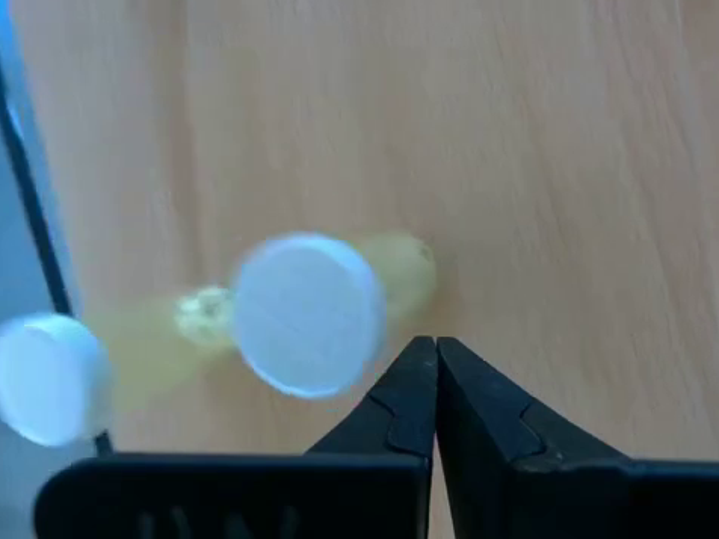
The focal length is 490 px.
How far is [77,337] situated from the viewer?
10.9 cm

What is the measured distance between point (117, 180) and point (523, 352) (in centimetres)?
14.5

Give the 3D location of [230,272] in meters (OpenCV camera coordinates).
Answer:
(-0.042, 0.001, 0.162)

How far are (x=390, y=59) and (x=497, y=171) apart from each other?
0.043m

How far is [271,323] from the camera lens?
8.7 centimetres

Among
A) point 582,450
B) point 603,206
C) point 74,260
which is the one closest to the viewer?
point 582,450

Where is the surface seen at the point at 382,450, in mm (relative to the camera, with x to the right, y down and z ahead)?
(3, 22, 60)

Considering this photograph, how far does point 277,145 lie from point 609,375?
11.3 cm

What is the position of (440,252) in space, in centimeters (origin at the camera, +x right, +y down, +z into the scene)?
(2.3, -0.5, 13.4)

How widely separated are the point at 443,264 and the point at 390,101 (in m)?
0.047

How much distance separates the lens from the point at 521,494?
0.171ft

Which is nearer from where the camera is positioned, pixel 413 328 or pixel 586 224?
pixel 586 224

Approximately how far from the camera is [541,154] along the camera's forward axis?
12.1 centimetres

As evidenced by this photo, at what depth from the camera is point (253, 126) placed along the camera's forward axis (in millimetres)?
152

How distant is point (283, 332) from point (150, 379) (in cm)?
6.3

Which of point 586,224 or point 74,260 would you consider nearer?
point 586,224

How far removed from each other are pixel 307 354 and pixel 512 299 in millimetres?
66

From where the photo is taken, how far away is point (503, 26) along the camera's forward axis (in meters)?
0.122

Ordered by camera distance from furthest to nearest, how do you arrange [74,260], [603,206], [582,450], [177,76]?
[74,260], [177,76], [603,206], [582,450]

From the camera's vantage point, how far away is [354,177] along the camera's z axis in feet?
0.467

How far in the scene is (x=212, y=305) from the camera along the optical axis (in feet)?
0.506

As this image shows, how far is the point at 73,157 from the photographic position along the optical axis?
180 mm

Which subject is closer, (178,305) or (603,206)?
(603,206)
